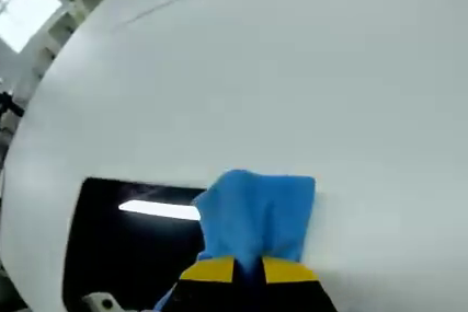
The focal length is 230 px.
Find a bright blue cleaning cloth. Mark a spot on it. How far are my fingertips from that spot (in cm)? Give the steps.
Where the fingertips would meet: pixel (255, 246), depth: about 12.8 cm
Bright blue cleaning cloth: pixel (254, 216), depth: about 11.1 cm
Forward = object depth - fingertip depth = 11.1 - 12.8 = -1.7 cm
Right of the fingertips: about -0.2 cm
Down from the fingertips: about -2.3 cm
Straight-line distance = sqrt(forward^2 + right^2 + down^2) = sqrt((-1.7)^2 + (-0.2)^2 + (-2.3)^2) = 2.9 cm
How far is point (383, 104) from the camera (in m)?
0.145
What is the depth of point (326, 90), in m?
0.168
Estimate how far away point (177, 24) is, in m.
0.303
